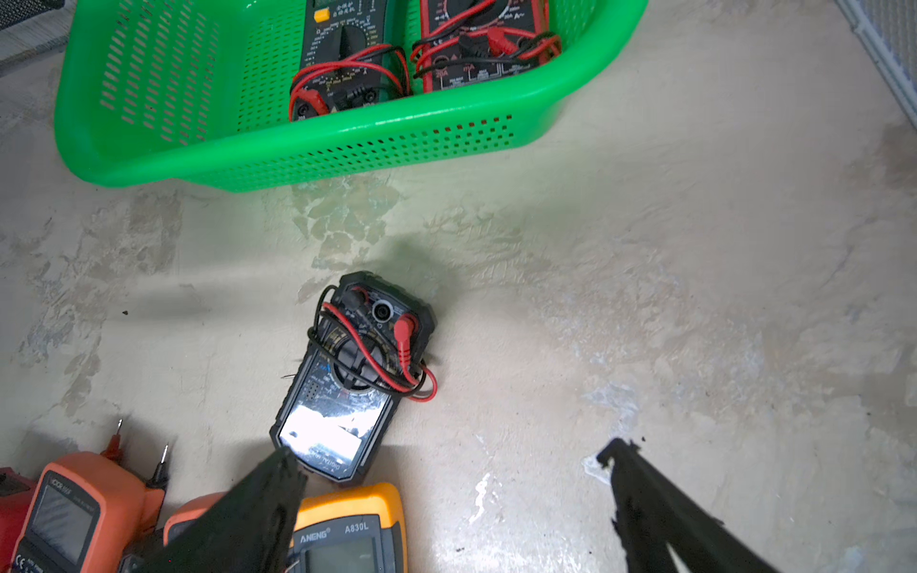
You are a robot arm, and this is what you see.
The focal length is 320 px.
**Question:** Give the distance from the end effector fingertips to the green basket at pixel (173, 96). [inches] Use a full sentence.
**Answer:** The distance separating the green basket at pixel (173, 96) from the fingertips is 14.8 inches.

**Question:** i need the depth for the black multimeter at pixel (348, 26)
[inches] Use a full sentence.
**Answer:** The depth of the black multimeter at pixel (348, 26) is 10.2 inches.

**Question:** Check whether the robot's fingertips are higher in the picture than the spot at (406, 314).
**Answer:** No.

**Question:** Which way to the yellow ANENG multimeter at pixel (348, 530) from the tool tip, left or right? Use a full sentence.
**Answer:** From the hand's current position, the yellow ANENG multimeter at pixel (348, 530) is to the left.

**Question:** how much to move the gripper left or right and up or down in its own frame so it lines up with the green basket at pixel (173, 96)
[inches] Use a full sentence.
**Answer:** In the end effector's frame, pointing the fingers straight at the green basket at pixel (173, 96) calls for a shift of 9.9 inches left and 3.9 inches up.

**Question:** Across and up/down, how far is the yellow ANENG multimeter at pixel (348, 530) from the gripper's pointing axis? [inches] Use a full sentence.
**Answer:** To center the yellow ANENG multimeter at pixel (348, 530) on the tool axis, the gripper moves 2.5 inches left and 4.7 inches down.

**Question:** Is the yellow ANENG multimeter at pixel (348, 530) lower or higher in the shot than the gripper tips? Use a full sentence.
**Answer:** In the shot, the yellow ANENG multimeter at pixel (348, 530) appears lower than the gripper tips.

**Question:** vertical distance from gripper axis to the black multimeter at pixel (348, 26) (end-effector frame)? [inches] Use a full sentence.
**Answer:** In the wrist view, the vertical jog that puts the tool tip in line with the black multimeter at pixel (348, 26) is 5.7 inches up.

